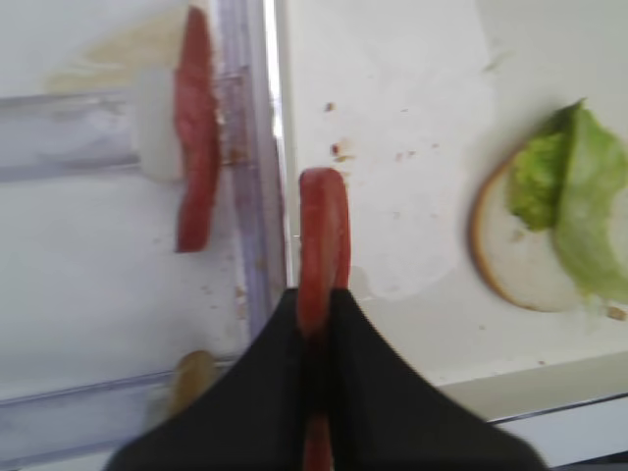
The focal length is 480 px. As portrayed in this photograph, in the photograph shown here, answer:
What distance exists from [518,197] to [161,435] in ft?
0.666

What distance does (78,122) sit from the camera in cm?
20.9

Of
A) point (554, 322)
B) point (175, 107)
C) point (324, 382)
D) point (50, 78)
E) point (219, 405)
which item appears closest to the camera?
point (219, 405)

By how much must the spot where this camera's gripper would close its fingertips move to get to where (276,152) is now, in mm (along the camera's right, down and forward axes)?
(-19, -56, 100)

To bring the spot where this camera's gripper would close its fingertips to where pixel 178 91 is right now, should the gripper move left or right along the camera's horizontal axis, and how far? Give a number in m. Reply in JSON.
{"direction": "left", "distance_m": 0.048}

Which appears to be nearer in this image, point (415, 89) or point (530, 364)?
point (415, 89)

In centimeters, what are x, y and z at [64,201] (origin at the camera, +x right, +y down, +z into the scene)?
(-11.1, -0.5, 21.4)

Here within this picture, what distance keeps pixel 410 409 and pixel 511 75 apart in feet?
0.665

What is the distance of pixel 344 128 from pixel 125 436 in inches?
7.30

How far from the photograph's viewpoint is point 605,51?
0.757 feet

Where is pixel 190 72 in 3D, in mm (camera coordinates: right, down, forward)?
(-43, -49, 167)

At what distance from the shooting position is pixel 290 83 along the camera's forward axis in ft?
0.710

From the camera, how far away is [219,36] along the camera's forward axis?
0.685 ft

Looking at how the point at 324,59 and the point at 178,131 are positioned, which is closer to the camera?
the point at 178,131

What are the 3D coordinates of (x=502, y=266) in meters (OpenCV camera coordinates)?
(0.091, 0.026, 0.235)

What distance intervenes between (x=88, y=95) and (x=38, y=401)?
0.146 metres

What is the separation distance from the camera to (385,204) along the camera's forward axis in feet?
0.769

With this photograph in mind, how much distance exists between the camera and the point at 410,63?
0.727 feet

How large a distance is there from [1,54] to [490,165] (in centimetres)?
22.2

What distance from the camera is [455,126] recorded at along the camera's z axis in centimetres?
23.0

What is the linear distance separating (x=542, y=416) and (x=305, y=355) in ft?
0.671

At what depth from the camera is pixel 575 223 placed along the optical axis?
0.223m

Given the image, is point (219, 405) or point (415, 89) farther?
point (415, 89)

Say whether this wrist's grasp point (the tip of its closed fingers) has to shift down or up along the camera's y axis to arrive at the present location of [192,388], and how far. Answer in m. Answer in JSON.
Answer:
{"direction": "down", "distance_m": 0.037}

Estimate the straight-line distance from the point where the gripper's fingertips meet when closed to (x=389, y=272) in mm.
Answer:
126

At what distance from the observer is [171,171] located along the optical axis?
21.7 cm

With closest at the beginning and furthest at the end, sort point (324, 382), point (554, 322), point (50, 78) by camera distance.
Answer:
point (324, 382) < point (50, 78) < point (554, 322)
